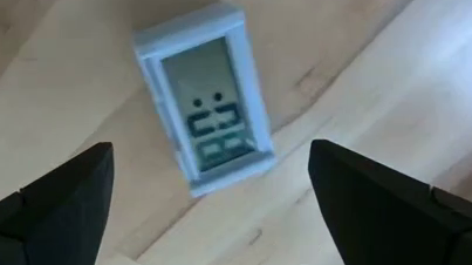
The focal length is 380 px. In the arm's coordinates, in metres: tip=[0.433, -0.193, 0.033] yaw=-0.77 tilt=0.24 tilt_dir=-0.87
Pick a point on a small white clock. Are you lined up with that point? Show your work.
Small white clock: pixel (205, 100)
Going straight down, the gripper lands at: (199, 125)
Gap right in the picture ≈ 0.002 m
Gap up in the picture ≈ 0.008 m
Picture right, in the arm's axes = (cos(yaw), sin(yaw)) = (cos(-0.77), sin(-0.77)) = (0.718, -0.696)
Picture up, in the arm's axes = (-sin(yaw), cos(yaw)) = (0.696, 0.718)
Move = gap right × picture right + gap up × picture up = 0.002 × (0.718, -0.696) + 0.008 × (0.696, 0.718) = (0.007, 0.004) m
Target = tip + move = (0.433, -0.193) + (0.007, 0.004) = (0.440, -0.189) m
Distance to move = √(0.007² + 0.004²) = 0.008 m
Lined up (within 0.02 m)? 0.008 < 0.02, so yes
